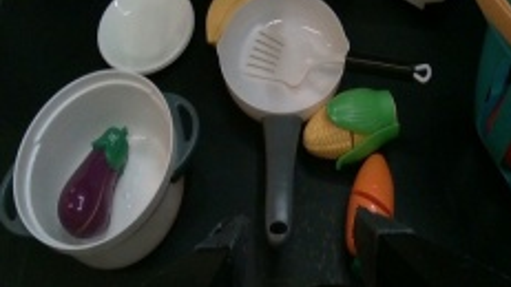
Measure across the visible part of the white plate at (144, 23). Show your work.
True size ≈ 10.4 cm
Opposite edges: (98, 27), (193, 27)
Size in pixels = 193 − 98 = 95 px
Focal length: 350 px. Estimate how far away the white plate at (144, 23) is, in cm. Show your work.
Depth = focal length × true size / size in pixels = 350 × 10.4 / 95 = 38.3 cm
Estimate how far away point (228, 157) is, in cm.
31.7
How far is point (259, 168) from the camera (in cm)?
31.0
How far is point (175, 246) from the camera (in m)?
0.286
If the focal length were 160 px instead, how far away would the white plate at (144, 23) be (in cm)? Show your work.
Depth = focal length × true size / size in pixels = 160 × 10.4 / 95 = 17.5 cm
